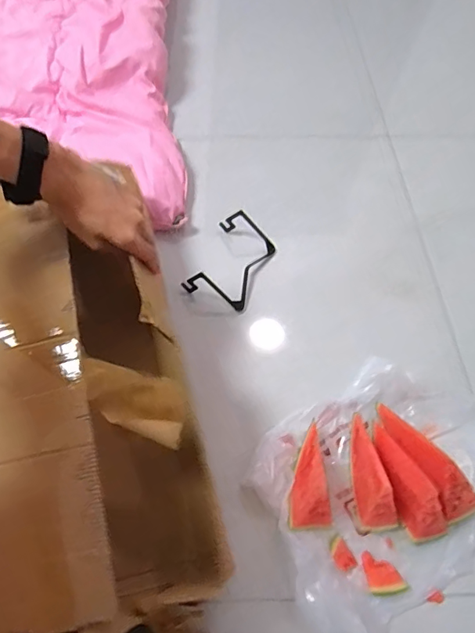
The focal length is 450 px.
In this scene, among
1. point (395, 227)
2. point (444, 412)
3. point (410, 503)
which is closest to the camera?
point (410, 503)

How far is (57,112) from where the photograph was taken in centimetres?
88.8

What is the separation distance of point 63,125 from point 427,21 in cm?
188.0

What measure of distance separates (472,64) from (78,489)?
2416mm

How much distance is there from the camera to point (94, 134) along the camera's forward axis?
0.834 metres

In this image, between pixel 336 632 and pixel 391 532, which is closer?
pixel 336 632

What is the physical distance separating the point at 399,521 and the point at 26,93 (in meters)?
0.975

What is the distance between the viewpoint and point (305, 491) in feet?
1.698

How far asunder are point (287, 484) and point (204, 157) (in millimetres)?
637

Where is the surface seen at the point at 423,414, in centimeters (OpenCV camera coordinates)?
(24.8, 14.1, 63.9)

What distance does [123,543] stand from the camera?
1.564 feet

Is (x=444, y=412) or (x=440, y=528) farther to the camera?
(x=444, y=412)

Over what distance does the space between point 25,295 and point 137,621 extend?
0.353 meters

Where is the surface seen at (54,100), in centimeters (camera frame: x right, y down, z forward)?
(-35.7, -40.3, 88.7)

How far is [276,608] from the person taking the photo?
481 mm

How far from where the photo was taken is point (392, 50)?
2.193 m

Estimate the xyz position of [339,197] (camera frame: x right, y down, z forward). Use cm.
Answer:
(17.7, -20.6, 89.0)

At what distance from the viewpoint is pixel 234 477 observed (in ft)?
1.868

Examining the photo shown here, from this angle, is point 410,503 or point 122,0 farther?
point 122,0

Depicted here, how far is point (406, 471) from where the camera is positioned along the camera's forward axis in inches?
21.03

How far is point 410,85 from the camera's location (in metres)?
2.244

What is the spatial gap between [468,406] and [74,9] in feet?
3.531

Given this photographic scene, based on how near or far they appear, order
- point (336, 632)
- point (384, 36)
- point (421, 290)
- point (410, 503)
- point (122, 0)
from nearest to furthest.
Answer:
point (336, 632)
point (410, 503)
point (421, 290)
point (122, 0)
point (384, 36)
